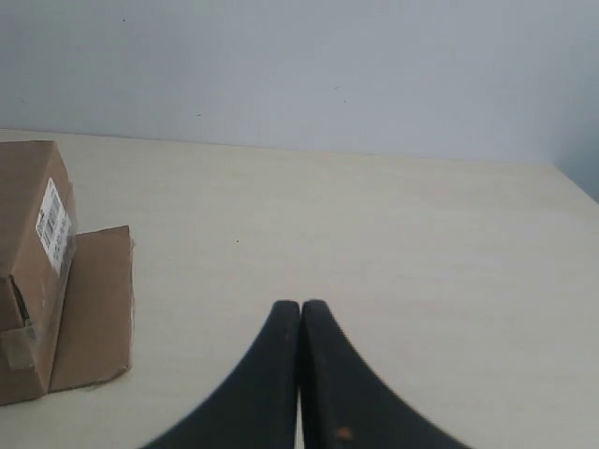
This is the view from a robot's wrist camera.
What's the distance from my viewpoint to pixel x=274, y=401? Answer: 7.2 cm
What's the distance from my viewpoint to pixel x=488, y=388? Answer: 34.2 cm
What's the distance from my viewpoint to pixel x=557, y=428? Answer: 31.7 cm
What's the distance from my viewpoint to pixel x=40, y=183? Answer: 34.2 cm
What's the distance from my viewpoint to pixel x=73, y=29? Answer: 60.1 cm
